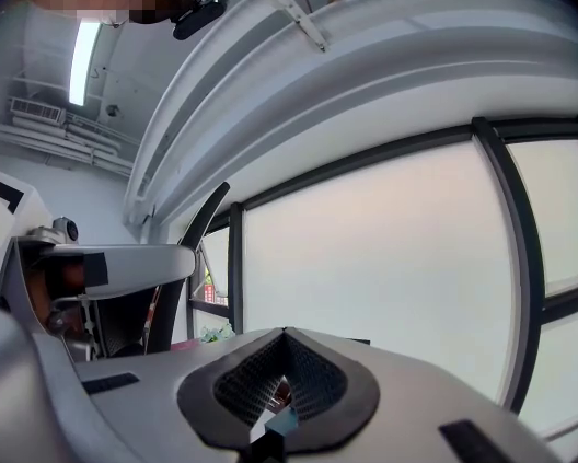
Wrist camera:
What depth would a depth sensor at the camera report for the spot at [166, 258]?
3.8 inches.
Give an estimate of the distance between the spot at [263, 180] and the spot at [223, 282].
41.7 inches.
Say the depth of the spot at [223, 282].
58.9 inches.
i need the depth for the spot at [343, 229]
33.7 inches.
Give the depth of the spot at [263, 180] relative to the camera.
41.4 inches.
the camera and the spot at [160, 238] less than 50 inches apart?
No.
